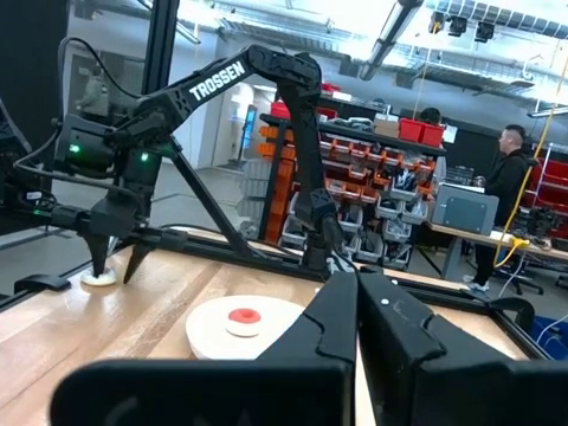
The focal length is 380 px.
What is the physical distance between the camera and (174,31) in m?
0.72

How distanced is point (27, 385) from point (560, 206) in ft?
13.06

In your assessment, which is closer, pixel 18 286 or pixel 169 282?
pixel 18 286

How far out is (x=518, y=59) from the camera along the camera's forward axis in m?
4.16

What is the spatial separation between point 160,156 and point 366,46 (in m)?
4.70

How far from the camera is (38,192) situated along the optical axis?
2.644 ft

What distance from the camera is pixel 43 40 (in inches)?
102.37

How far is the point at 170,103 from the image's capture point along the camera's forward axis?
55.1cm

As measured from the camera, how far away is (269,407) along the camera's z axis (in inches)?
1.42

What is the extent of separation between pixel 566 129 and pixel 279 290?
5442 millimetres

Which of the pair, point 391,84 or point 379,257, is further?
point 391,84

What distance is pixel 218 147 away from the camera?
16.186 ft

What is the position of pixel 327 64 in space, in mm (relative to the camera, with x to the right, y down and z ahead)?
(573, -1935, 4952)

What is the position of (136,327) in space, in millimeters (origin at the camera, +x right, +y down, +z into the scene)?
(-181, 141, 489)

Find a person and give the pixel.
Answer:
(515,178)

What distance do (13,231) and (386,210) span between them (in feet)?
8.14

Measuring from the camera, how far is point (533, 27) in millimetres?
3485

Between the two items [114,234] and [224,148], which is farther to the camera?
[224,148]
